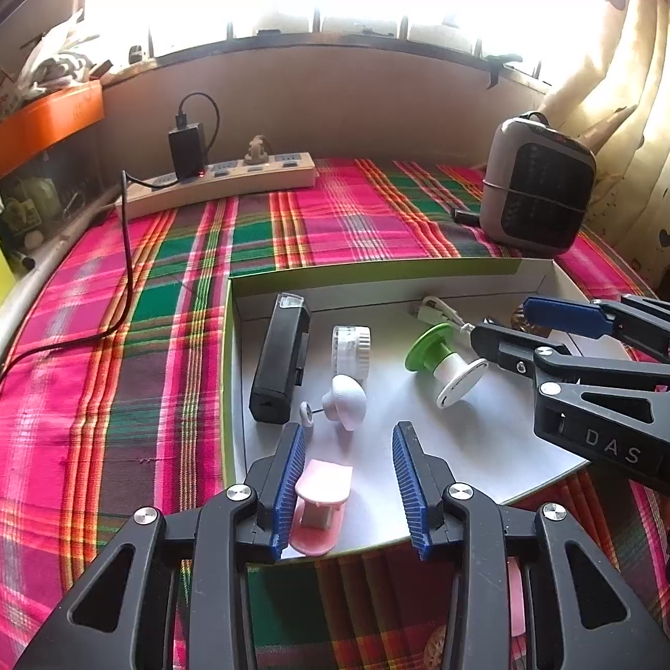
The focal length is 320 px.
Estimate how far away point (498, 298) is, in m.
0.22
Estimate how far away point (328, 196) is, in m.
0.33
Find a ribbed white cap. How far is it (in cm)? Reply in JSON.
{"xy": [351, 352], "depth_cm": 15.3}
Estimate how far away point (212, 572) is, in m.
0.05
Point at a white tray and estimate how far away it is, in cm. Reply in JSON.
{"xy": [502, 289], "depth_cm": 22.2}
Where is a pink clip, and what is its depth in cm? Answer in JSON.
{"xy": [320, 508], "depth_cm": 9.4}
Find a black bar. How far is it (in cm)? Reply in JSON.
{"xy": [279, 361], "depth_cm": 14.3}
